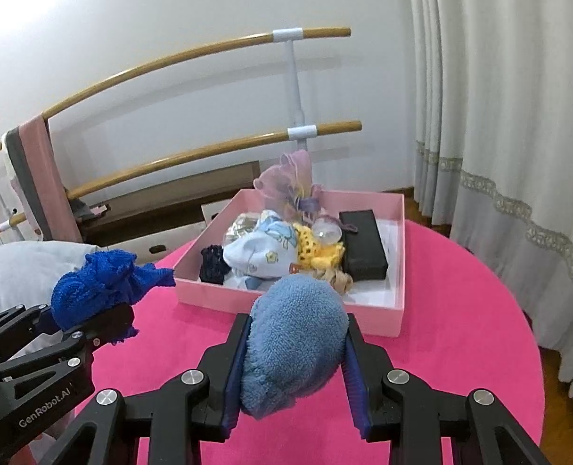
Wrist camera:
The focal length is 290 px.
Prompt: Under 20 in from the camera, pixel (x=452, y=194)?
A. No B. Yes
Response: A.

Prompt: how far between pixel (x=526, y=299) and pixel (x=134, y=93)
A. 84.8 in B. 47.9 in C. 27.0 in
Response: A.

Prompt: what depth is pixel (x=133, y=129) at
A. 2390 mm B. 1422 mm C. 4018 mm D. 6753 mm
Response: B.

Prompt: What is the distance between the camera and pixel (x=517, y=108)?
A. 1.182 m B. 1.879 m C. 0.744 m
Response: C.

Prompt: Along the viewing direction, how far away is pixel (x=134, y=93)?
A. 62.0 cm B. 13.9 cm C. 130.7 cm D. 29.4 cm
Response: C.

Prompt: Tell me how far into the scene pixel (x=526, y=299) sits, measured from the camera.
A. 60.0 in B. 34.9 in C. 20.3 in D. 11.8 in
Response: B.

